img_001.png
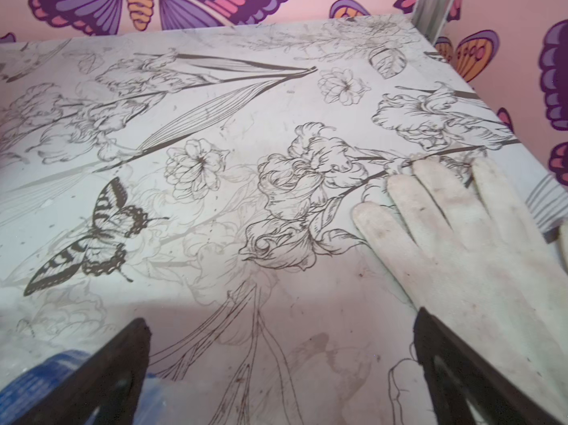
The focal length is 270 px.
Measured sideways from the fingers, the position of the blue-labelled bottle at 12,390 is 98 mm left.
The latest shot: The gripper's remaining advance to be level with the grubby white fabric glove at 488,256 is 81 mm.
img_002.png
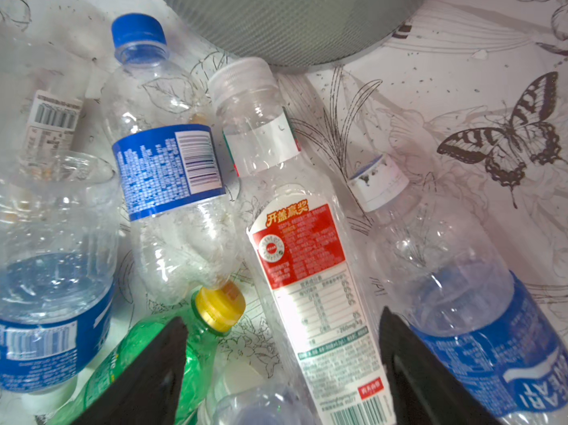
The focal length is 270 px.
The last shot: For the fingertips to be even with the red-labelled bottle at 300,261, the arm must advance 42 mm.
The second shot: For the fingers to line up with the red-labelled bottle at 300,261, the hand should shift 8 mm right.
